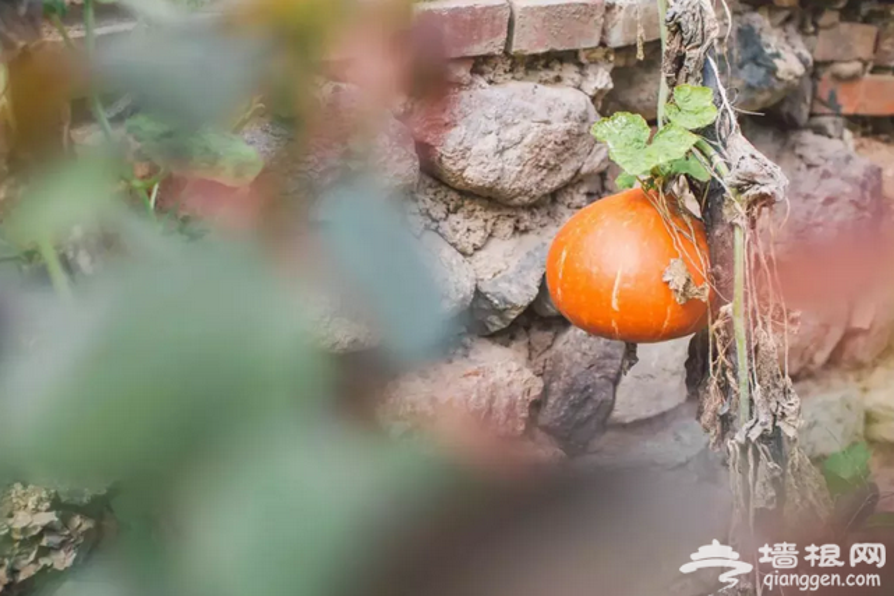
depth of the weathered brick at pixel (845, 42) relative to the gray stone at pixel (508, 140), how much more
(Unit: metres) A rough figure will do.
About 0.4 metres.
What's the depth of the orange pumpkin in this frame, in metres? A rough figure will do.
About 1.4 metres.
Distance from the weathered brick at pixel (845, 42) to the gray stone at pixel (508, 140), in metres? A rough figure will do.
About 0.7 metres.
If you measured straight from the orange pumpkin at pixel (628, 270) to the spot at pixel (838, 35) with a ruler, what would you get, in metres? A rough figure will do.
About 0.9 metres.
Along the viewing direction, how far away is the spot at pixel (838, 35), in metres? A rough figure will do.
About 2.2 metres.
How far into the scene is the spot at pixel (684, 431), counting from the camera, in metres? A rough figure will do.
About 2.0 metres.
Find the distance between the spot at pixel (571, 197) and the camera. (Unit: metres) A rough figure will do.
About 1.9 metres.
